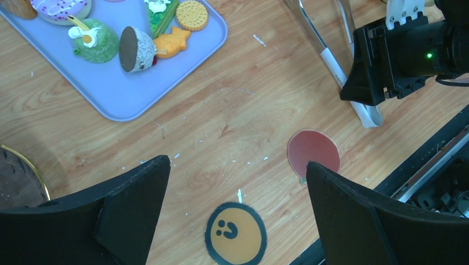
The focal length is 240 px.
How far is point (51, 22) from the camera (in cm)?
31.5
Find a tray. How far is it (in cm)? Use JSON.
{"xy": [123, 93], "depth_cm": 32.7}
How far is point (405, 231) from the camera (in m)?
0.061
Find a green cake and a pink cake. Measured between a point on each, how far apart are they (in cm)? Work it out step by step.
Green cake: pixel (98, 51), depth ≈ 31.1 cm
Pink cake: pixel (47, 12), depth ≈ 29.9 cm
Difference in the image plane ≈ 7.3 cm
Depth difference = 31.1 − 29.9 = 1.2 cm
Distance = √(difference in the image plane² + depth difference²) = √(7.3² + 1.2²) = 7.4 cm
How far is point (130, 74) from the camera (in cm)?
33.3
